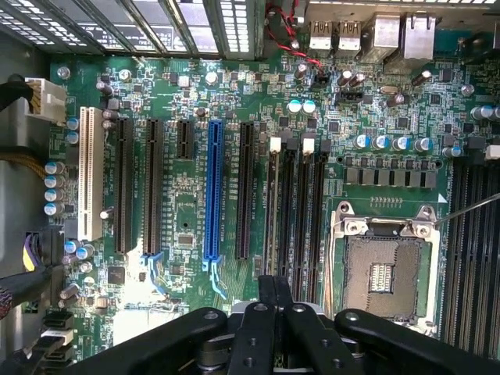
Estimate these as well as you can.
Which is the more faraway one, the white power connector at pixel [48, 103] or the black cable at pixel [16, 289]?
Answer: white power connector
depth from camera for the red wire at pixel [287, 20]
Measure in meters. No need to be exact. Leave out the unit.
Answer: 0.18
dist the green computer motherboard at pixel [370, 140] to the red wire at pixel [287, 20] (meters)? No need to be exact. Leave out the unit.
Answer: 0.09
